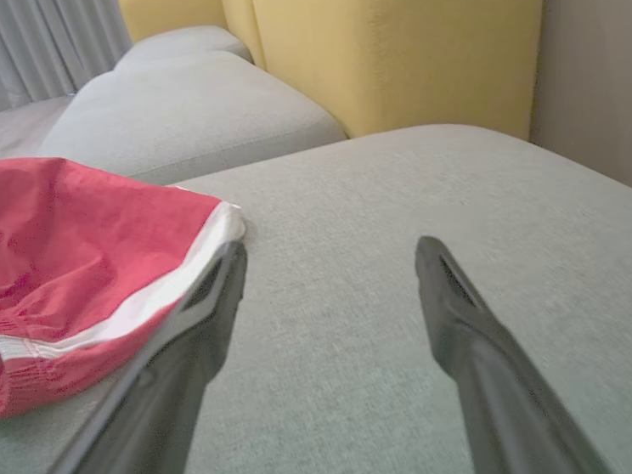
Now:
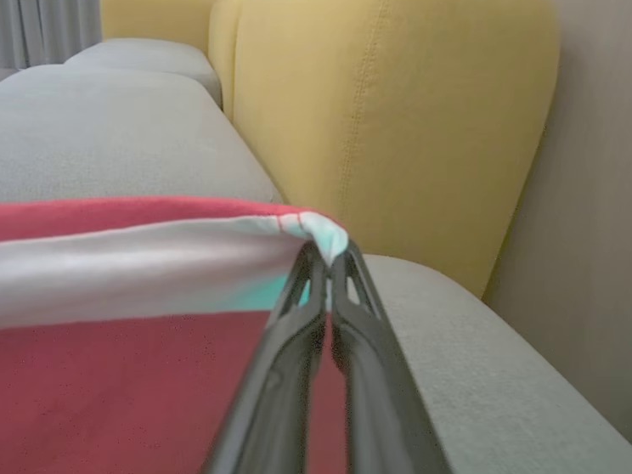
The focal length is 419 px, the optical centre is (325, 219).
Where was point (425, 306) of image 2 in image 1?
[458, 139]
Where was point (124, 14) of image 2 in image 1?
[144, 15]
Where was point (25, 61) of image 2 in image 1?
[72, 85]
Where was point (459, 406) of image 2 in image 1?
[487, 176]
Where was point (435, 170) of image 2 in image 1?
[452, 48]
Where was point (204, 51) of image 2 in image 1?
[224, 26]
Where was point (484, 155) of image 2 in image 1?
[493, 23]
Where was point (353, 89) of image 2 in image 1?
out of view
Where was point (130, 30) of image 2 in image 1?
[153, 27]
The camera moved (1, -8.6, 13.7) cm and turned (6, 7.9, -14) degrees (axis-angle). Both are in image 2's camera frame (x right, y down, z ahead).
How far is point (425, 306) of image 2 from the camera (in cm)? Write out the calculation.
Same point in image 1: (458, 139)
Lens distortion: small
Without the rotation = (458, 139) rotated by (-6, -7.9, 14) degrees = (405, 211)
Parallax in y = 211 − 306 = -95 px
Pixels from centre = 211 − 219 = -8 px
Depth = (focal length × move down − pixels from centre × move ahead) / parallax = (419 × (-8.6) − (-8) × 13.7) / (-95) = (-3603.4 − (-109.6)) / (-95) = -3493.8 / (-95) = 36.8 cm
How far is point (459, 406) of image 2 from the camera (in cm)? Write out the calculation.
Same point in image 1: (487, 176)
Lens distortion: small
Without the rotation = (487, 176) rotated by (-6, -7.9, 14) degrees = (424, 252)
Parallax in y = 252 − 406 = -154 px
Pixels from centre = 252 − 219 = 33 px
Depth = (focal length × move down − pixels from centre × move ahead) / parallax = (419 × (-8.6) − 33 × 13.7) / (-154) = (-3603.4 − 452.1) / (-154) = -4055.5 / (-154) = 26.3 cm
